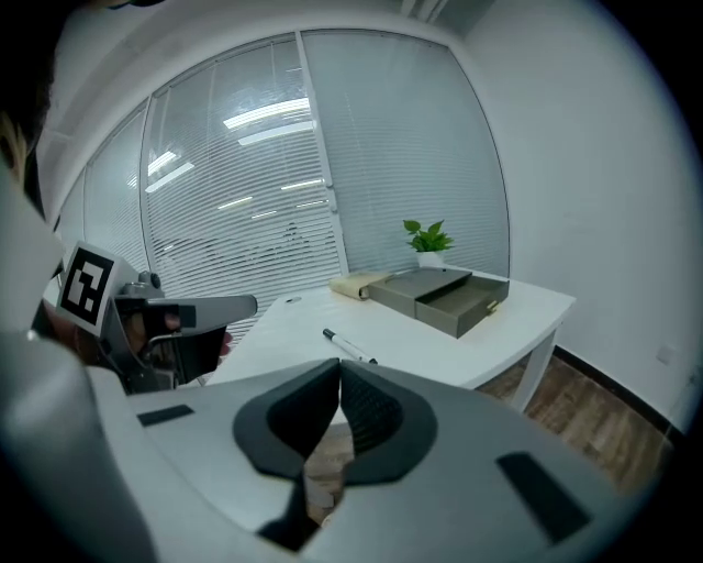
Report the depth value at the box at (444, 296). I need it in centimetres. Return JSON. {"result_cm": 39.0}
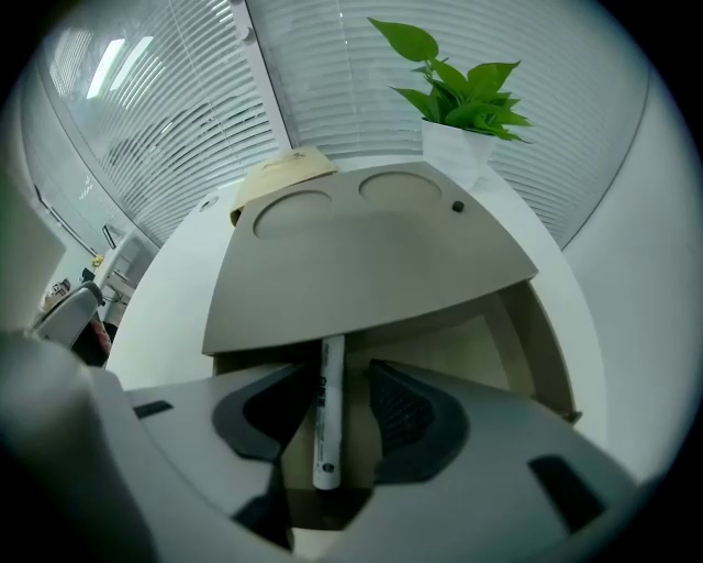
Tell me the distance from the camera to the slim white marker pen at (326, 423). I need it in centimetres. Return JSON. {"result_cm": 7.6}
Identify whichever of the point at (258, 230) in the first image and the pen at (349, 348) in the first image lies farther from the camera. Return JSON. {"result": "point at (258, 230) in the first image"}
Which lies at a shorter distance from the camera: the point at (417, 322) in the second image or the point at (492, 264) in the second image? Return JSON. {"result": "point at (492, 264) in the second image"}
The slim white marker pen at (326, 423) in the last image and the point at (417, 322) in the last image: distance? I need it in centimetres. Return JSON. {"result_cm": 9.1}
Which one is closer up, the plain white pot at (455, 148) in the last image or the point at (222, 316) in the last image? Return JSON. {"result": "point at (222, 316) in the last image"}
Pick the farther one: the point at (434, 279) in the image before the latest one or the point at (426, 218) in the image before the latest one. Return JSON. {"result": "point at (426, 218) in the image before the latest one"}
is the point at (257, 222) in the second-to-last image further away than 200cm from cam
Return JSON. {"result": false}
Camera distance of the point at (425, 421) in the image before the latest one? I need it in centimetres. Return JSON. {"result_cm": 4.7}
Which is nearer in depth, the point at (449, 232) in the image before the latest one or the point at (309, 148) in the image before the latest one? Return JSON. {"result": "point at (309, 148) in the image before the latest one"}
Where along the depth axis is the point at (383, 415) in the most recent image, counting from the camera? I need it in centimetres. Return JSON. {"result_cm": 7.8}
